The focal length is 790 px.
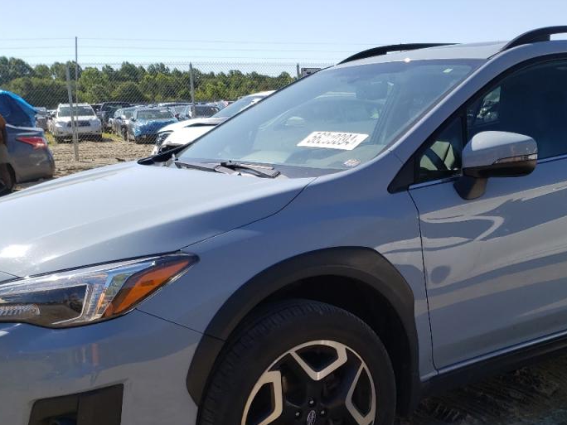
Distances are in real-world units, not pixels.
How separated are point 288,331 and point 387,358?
449 millimetres

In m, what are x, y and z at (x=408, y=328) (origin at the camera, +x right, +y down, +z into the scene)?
(0.46, 0.42, 2.86)

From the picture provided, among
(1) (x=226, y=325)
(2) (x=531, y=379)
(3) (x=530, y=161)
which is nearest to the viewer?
(1) (x=226, y=325)

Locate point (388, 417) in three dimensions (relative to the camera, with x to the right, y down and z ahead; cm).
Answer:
(38, 75, 283)

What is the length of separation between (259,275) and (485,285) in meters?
1.00

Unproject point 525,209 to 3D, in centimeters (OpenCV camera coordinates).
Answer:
(98, -2, 314)

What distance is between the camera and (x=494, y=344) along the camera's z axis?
3146 mm

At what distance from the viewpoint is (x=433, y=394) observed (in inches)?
119

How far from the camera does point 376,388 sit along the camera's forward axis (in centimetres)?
279

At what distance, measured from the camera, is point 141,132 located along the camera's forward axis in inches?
1100

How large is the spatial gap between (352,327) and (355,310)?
25cm

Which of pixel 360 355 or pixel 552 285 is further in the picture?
pixel 552 285

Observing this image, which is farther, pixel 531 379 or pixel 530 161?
pixel 531 379

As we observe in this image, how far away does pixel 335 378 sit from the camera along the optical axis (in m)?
2.74

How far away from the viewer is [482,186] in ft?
9.88

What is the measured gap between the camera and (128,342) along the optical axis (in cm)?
233

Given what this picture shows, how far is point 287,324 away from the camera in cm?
256

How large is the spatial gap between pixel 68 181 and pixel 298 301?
144 centimetres

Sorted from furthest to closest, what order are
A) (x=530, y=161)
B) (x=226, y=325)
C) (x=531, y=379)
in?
(x=531, y=379) → (x=530, y=161) → (x=226, y=325)

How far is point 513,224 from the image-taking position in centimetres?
310

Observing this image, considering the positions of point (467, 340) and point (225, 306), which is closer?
point (225, 306)

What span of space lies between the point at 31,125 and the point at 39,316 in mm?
17347

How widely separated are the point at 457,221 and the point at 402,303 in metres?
0.40
